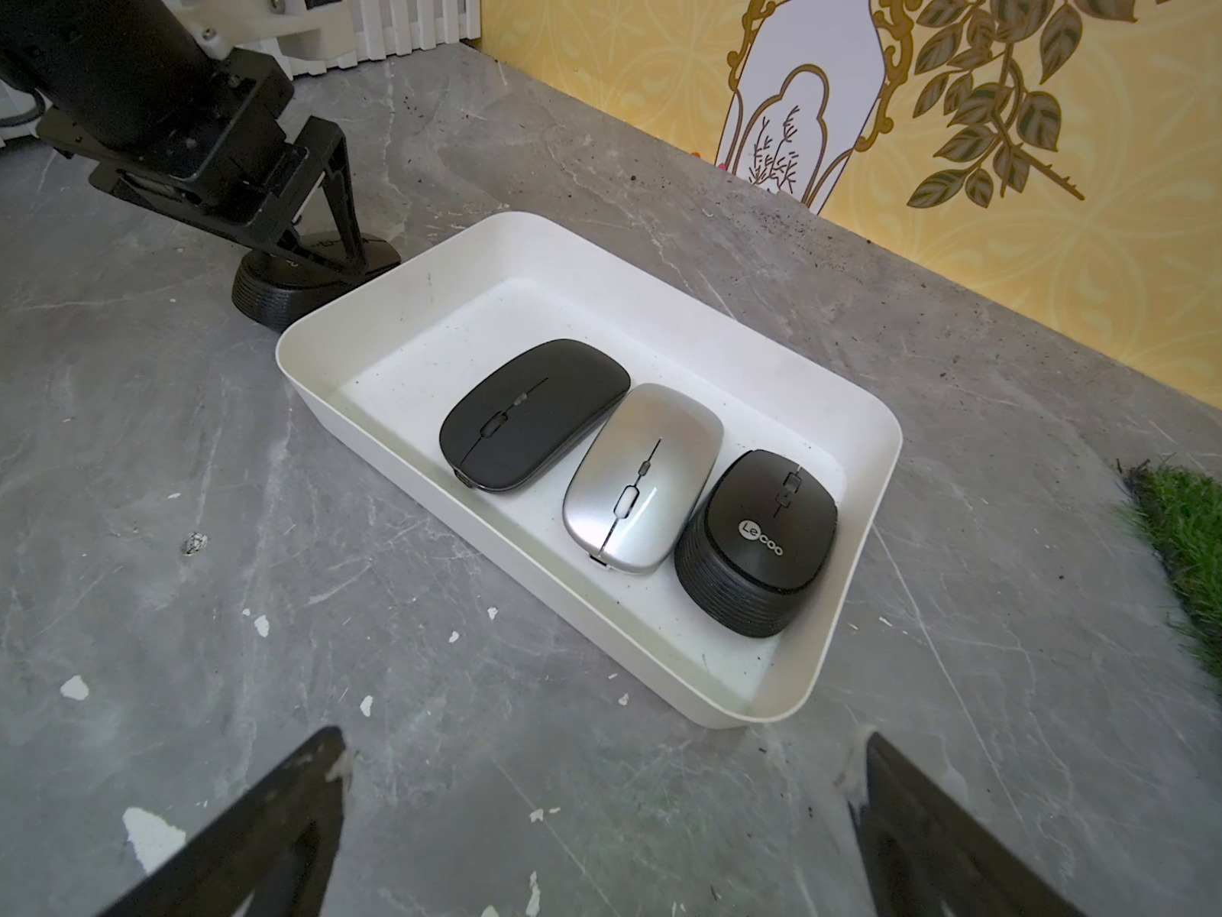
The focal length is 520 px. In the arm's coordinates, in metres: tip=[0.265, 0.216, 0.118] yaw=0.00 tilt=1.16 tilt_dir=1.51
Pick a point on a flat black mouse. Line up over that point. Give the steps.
Flat black mouse: pixel (533, 413)
Going straight down, the gripper lands at: (540, 833)
Offset right in the image ≈ -0.014 m
Offset up in the image ≈ 0.168 m
Image right, in the arm's axes = (cos(yaw), sin(yaw)) = (cos(0.00), sin(0.00)) = (1.000, 0.000)
Image up, in the arm's axes = (-sin(yaw), cos(yaw)) = (0.000, 1.000)
Move = offset right × image right + offset up × image up = -0.014 × (1.000, 0.000) + 0.168 × (0.000, 1.000) = (-0.014, 0.168) m
Goal = tip + move = (0.265, 0.216) + (-0.014, 0.168) = (0.251, 0.384) m
Length of the move = √((-0.014)² + 0.168²) = 0.169 m
Lined up before moving (within 0.02 m)? 0.169 ≥ 0.02, so no
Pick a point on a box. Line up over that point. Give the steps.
Box: pixel (296, 350)
Going straight down, the gripper lands at: (540, 833)
Offset right in the image ≈ -0.135 m
Offset up in the image ≈ 0.182 m
Image right, in the arm's axes = (cos(yaw), sin(yaw)) = (cos(0.00), sin(0.00)) = (1.000, 0.000)
Image up, in the arm's axes = (-sin(yaw), cos(yaw)) = (0.000, 1.000)
Move = offset right × image right + offset up × image up = -0.135 × (1.000, 0.000) + 0.182 × (0.000, 1.000) = (-0.135, 0.182) m
Goal = tip + move = (0.265, 0.216) + (-0.135, 0.182) = (0.130, 0.398) m
Length of the move = √((-0.135)² + 0.182²) = 0.227 m
Lined up before moving (within 0.02 m)? 0.227 ≥ 0.02, so no
